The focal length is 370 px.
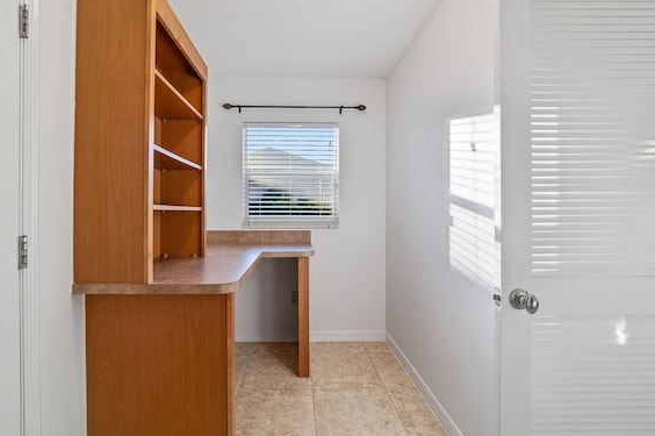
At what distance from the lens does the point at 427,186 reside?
2358 millimetres

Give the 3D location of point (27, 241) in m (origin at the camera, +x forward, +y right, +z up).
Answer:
(1.13, -0.90, -0.07)

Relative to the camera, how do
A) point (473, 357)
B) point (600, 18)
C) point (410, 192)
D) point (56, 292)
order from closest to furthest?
point (600, 18), point (56, 292), point (473, 357), point (410, 192)

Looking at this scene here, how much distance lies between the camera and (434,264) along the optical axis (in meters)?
2.24

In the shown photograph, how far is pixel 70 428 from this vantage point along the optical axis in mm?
1340

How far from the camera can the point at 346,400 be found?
93.6 inches

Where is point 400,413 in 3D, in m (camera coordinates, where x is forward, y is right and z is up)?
(2.23, 0.43, -1.16)

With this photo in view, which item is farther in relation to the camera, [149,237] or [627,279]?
[149,237]

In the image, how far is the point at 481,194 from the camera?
167cm

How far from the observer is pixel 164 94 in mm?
1794

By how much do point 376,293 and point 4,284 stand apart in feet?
9.37

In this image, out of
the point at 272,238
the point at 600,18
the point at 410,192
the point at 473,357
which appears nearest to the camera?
the point at 600,18

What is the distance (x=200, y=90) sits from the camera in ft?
7.62

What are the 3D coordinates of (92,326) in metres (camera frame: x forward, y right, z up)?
(1.42, -0.89, -0.41)

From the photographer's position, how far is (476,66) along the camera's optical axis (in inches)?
65.7

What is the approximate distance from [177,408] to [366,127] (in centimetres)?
271

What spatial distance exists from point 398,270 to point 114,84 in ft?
7.77

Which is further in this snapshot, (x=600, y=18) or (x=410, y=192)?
(x=410, y=192)

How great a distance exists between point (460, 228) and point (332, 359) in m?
1.72

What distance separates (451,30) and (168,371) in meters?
2.09

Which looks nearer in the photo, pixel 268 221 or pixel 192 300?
pixel 192 300

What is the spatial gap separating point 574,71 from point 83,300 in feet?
5.97

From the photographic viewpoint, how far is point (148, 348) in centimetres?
143
